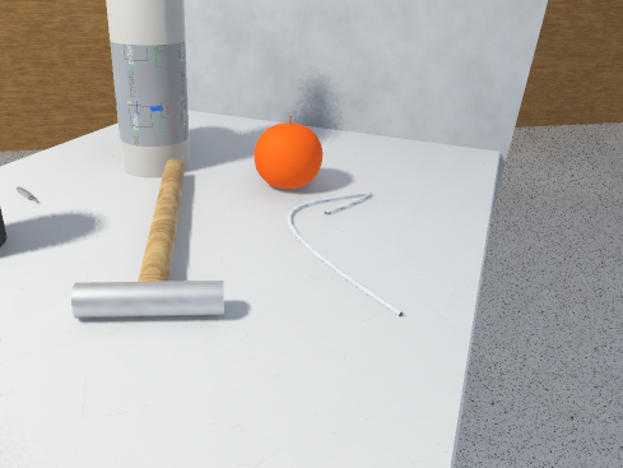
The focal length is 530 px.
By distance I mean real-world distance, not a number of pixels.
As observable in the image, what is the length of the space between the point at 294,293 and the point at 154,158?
1.009 feet

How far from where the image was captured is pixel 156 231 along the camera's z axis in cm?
46.2

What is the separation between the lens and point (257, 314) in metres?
0.40

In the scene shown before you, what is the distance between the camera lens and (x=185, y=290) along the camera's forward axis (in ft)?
1.25

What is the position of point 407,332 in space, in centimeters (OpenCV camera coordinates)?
(6.9, 7.3, 40.0)

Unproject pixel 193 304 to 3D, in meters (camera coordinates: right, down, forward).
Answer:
(-0.087, 0.051, 0.379)

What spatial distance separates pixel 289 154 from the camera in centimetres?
59.8

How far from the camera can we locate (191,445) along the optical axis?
284 mm

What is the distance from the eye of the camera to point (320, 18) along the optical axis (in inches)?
33.06

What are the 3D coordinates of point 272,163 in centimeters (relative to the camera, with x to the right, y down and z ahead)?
(-4.6, -7.8, 60.4)

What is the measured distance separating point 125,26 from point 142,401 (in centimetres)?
43.6

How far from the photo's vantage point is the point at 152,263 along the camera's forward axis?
0.41 m

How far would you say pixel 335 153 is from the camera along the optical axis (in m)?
0.78

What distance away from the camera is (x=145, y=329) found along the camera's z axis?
1.226ft
